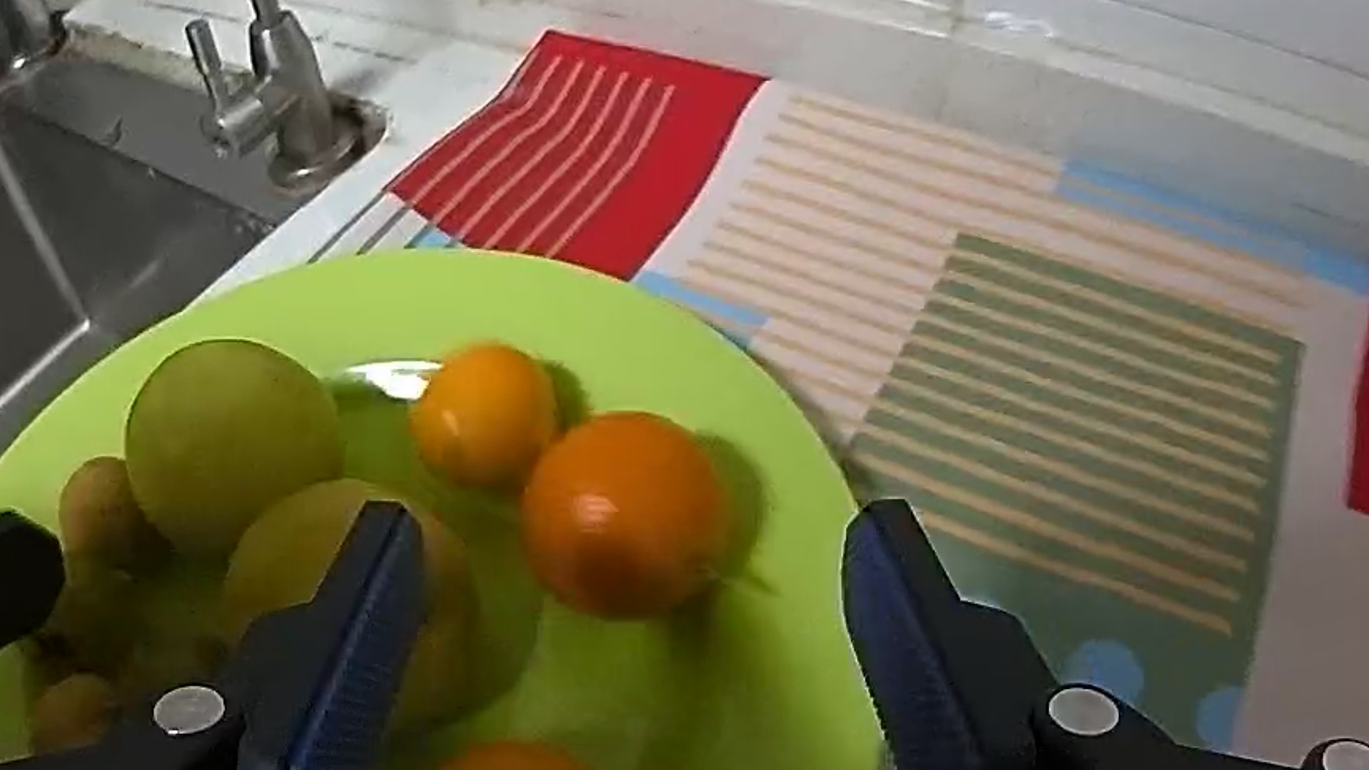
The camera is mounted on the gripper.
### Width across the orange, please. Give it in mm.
41 mm

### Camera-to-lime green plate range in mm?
216 mm

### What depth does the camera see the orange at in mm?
173 mm

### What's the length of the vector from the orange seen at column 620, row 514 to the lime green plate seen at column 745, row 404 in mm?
52 mm

